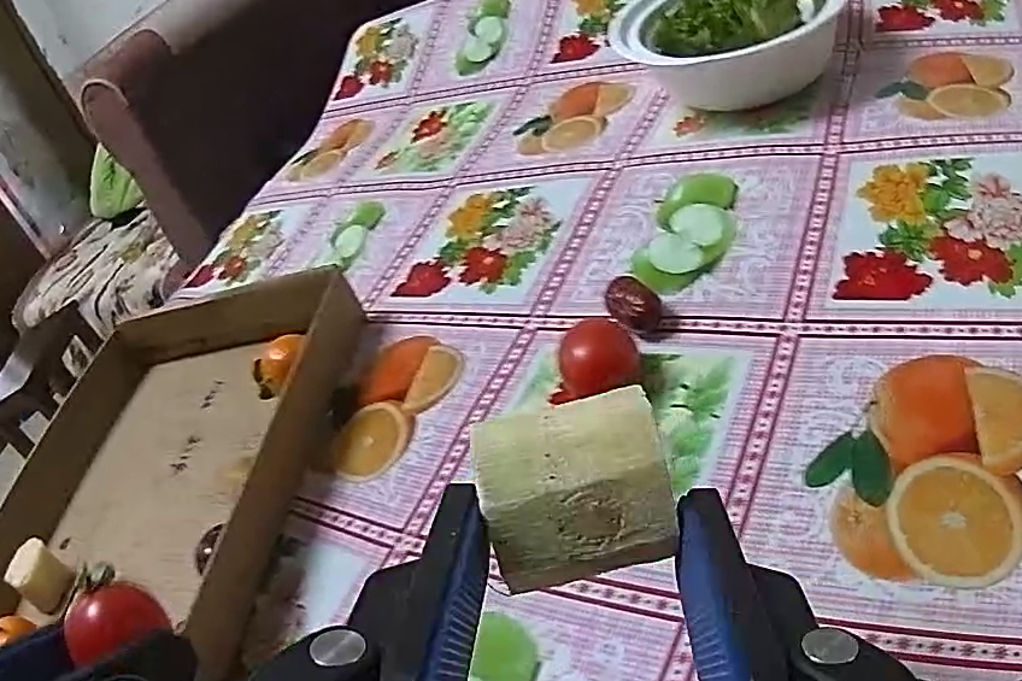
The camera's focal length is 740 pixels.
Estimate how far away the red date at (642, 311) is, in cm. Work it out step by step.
True span ~ 3.1 cm
Endpoints: (606, 285), (667, 329)
Apparent span = sqrt((667 - 606)**2 + (329 - 285)**2) = 75 px
Distance = focal length * true span / apparent span = 740 * 3.1 / 75 = 30.6 cm
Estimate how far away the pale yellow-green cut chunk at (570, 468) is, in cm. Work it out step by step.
True span ~ 2.9 cm
Endpoints: (554, 404), (597, 574)
Apparent span = sqrt((597 - 554)**2 + (574 - 404)**2) = 175 px
Distance = focal length * true span / apparent span = 740 * 2.9 / 175 = 12.3 cm
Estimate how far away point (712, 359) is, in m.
0.288
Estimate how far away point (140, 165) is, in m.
1.332
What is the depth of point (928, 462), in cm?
21.6
